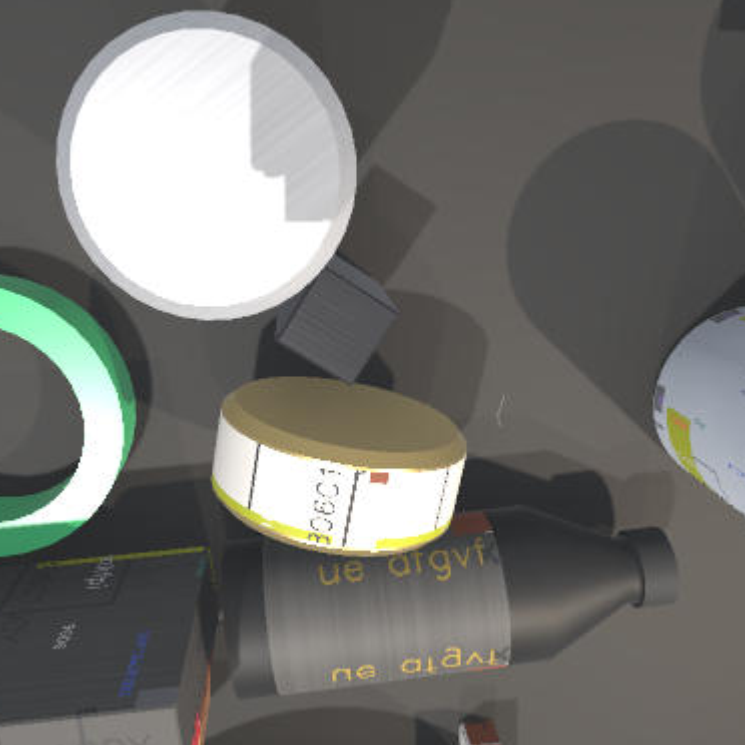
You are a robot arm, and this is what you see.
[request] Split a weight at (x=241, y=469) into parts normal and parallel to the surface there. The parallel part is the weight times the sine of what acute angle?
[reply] roughly 51°
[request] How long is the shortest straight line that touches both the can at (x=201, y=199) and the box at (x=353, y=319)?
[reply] roughly 0.5 centimeters
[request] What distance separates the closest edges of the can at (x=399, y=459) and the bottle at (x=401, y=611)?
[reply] roughly 0.9 centimeters
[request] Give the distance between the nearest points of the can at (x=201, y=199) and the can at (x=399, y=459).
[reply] roughly 4.0 centimeters
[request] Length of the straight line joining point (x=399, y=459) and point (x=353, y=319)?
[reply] roughly 4.4 centimeters
